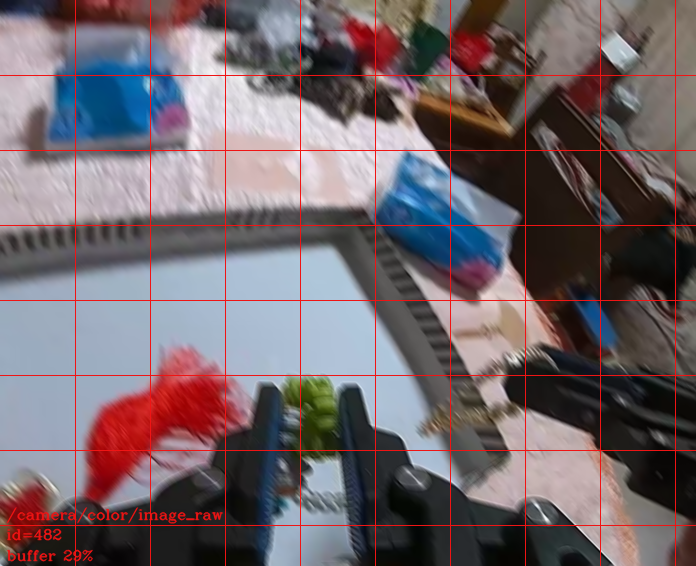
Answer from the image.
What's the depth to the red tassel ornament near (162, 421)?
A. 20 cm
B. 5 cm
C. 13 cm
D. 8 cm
A.

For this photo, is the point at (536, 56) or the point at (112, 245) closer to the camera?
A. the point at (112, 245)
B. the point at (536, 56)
A.

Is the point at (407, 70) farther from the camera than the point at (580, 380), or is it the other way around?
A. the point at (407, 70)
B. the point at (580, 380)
A.

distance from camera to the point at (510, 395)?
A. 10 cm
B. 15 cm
B.

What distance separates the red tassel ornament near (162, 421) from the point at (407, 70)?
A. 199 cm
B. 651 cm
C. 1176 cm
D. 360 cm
A.

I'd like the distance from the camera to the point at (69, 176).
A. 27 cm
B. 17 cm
A.

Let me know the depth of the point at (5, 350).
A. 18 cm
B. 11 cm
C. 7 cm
A.

